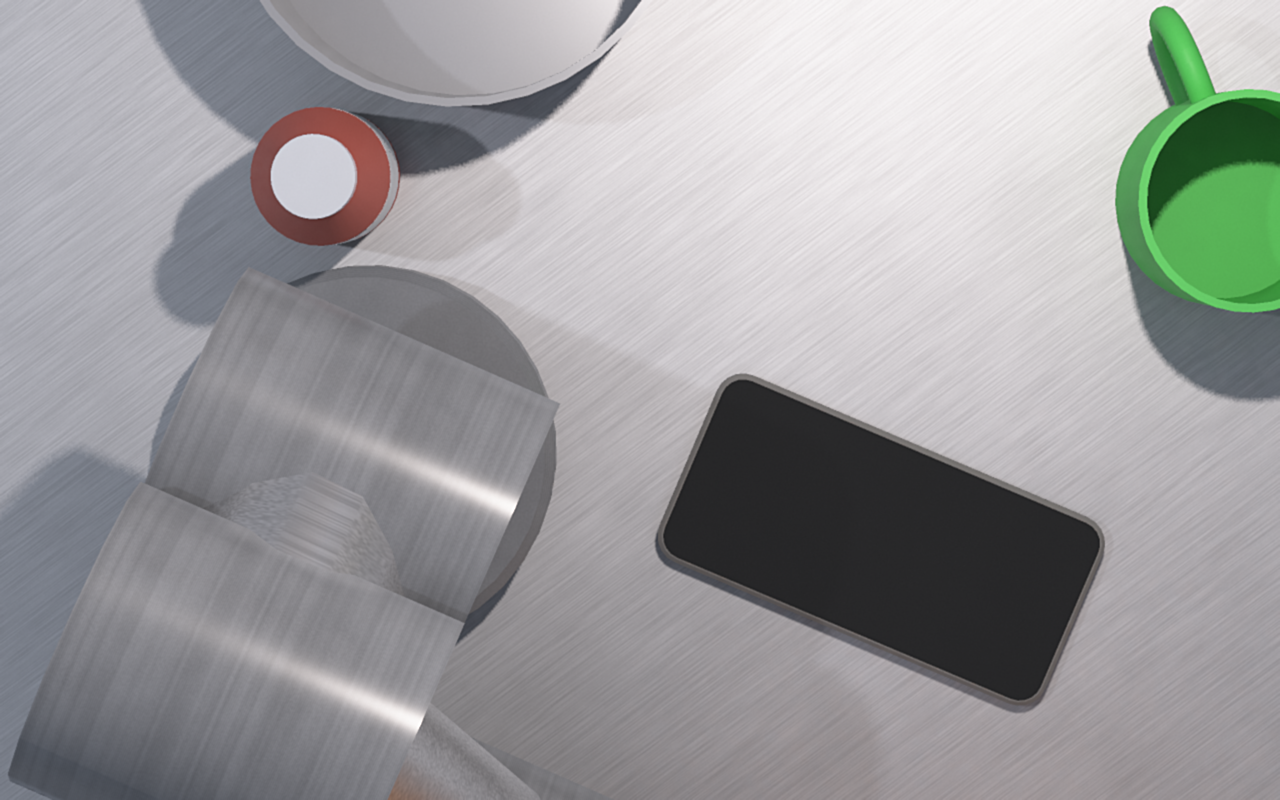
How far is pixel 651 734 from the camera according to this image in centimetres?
194.2

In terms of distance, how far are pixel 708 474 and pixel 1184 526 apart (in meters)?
0.182

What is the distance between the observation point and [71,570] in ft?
6.363

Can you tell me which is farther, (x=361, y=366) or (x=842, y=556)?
(x=842, y=556)

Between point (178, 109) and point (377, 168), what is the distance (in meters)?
0.123

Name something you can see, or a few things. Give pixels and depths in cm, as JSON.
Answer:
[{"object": "phone", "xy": [881, 539], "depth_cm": 193.0}, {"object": "bottle", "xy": [324, 176], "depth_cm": 181.3}]

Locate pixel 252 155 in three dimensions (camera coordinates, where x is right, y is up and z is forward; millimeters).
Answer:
(-147, 93, 1933)

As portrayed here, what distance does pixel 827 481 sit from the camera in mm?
1929

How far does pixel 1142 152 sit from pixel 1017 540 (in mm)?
162

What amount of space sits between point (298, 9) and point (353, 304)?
11.7 centimetres

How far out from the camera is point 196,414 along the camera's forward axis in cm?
170.0

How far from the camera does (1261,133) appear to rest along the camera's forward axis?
6.324 ft

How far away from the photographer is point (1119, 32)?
1.930 meters

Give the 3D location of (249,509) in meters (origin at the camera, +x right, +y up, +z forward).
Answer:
(-0.130, -0.036, 1.693)

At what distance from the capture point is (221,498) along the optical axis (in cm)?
170.4

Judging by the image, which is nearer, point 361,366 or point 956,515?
point 361,366

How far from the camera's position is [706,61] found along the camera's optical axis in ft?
6.334
